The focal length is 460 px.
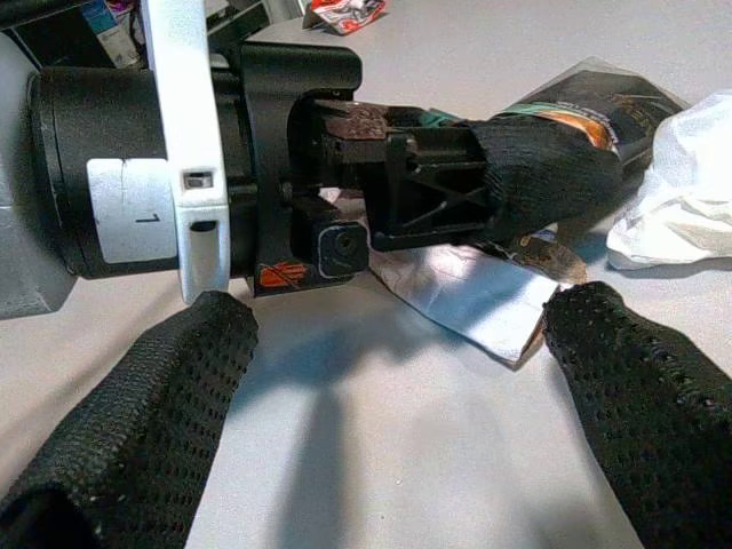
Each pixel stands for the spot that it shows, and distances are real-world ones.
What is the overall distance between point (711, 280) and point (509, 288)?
5.2cm

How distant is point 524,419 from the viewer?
0.367 feet

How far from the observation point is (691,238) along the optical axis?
120 millimetres

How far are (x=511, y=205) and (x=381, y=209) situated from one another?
3.4 centimetres

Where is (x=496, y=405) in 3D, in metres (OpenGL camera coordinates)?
(0.034, -0.034, -0.117)

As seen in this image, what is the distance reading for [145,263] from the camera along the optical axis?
0.311 feet

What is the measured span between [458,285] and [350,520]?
0.230ft

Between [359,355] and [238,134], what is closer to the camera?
[238,134]

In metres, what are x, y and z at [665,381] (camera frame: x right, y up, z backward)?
(0.043, -0.016, -0.066)

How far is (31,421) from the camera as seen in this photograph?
18.2 centimetres

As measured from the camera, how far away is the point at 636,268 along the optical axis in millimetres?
130

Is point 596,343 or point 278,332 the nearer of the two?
point 596,343

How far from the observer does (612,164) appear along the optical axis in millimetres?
132

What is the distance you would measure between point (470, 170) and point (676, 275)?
0.220ft

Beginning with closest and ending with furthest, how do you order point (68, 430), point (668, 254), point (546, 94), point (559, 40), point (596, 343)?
point (68, 430) < point (596, 343) < point (668, 254) < point (546, 94) < point (559, 40)

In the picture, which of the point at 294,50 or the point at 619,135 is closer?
the point at 294,50

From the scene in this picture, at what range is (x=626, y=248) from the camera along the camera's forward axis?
0.127 meters

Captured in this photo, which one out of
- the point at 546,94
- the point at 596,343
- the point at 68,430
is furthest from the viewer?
the point at 546,94

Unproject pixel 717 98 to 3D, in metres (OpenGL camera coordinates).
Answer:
(0.096, 0.046, -0.124)

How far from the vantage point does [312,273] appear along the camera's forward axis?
0.111 meters

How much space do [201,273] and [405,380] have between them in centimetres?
6.7

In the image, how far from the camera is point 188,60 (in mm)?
84

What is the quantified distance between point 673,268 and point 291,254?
0.348ft
